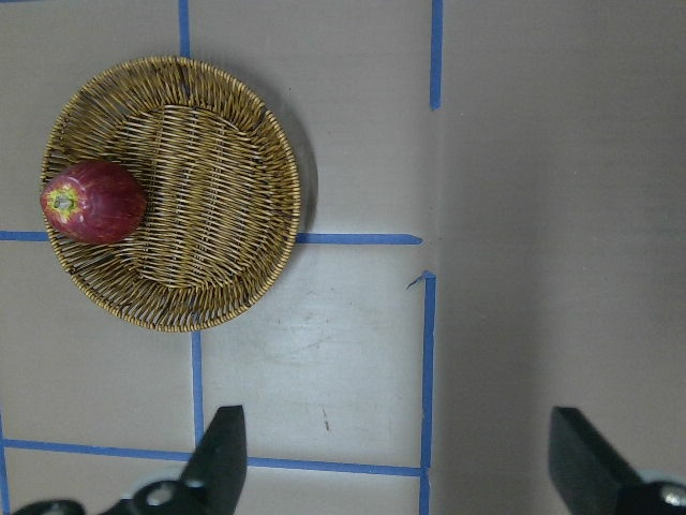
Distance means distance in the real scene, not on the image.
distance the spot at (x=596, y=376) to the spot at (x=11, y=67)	64.8 centimetres
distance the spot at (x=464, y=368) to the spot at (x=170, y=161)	35.0 centimetres
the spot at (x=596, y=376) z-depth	47.7 centimetres
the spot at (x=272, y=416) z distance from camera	52.0 centimetres
